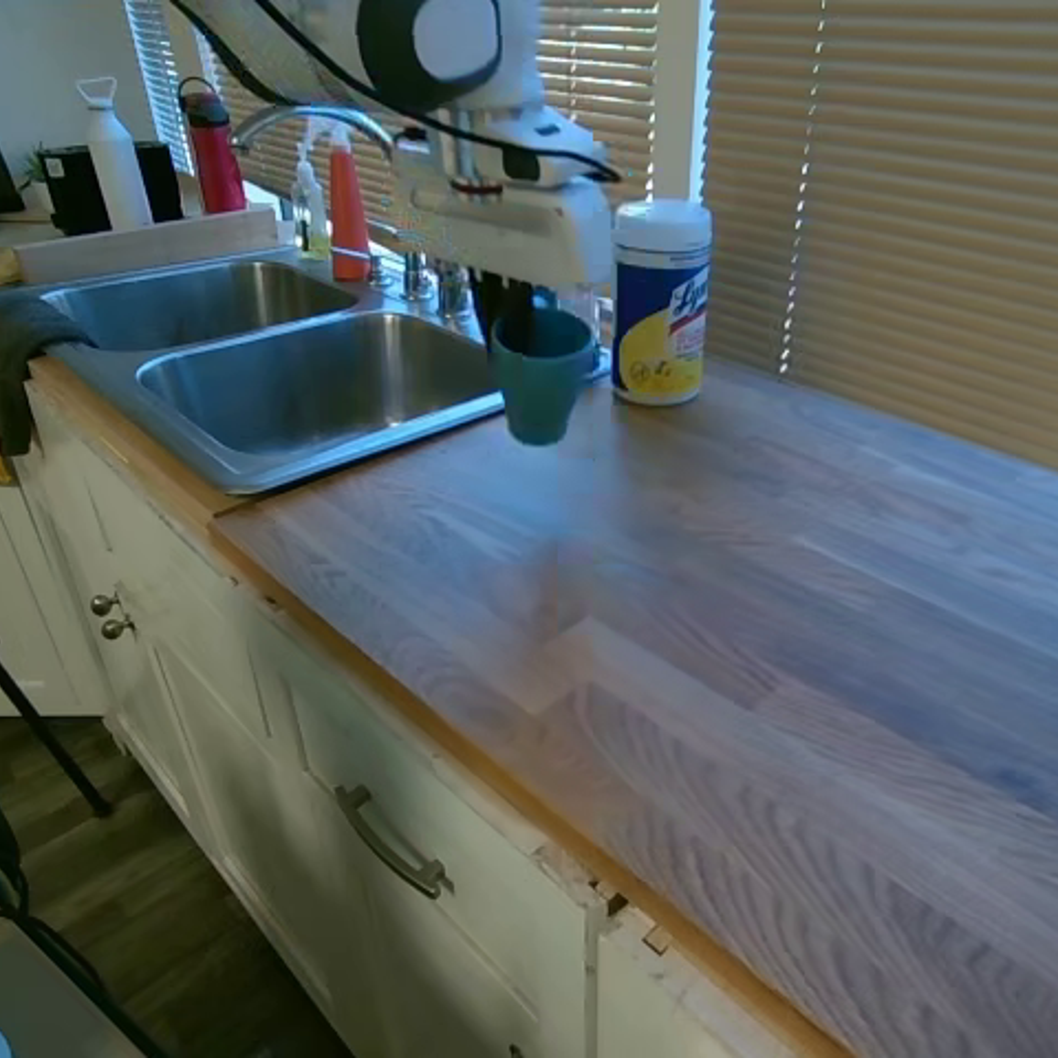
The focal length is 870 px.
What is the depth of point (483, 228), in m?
0.657
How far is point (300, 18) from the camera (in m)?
0.504
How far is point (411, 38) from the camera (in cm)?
48.7
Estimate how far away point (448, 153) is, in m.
0.607
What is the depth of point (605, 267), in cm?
62.4
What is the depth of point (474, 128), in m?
0.587
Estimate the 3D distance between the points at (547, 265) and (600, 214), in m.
0.055
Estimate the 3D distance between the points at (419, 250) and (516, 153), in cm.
16.2
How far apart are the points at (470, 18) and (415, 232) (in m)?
0.218
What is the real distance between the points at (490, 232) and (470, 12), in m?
0.167
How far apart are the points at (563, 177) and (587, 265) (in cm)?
6.1
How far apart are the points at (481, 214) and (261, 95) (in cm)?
16.6
